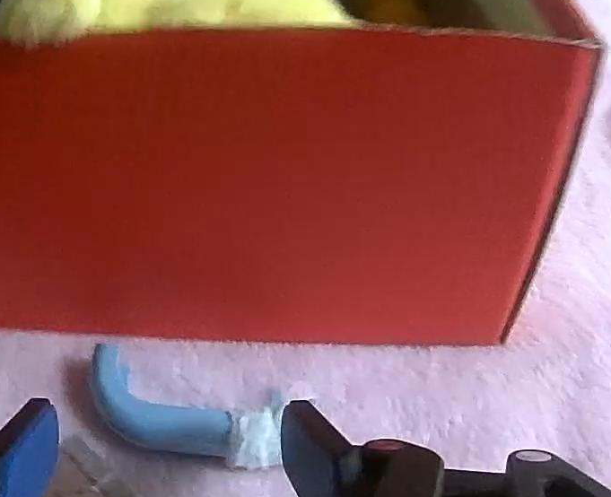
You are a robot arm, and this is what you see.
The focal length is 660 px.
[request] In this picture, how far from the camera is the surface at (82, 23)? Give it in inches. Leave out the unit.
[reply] 5.7
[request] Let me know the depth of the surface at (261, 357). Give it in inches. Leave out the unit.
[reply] 8.9
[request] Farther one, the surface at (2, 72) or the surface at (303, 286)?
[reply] surface at (303, 286)
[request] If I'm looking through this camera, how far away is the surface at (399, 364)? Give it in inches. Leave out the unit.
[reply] 8.9
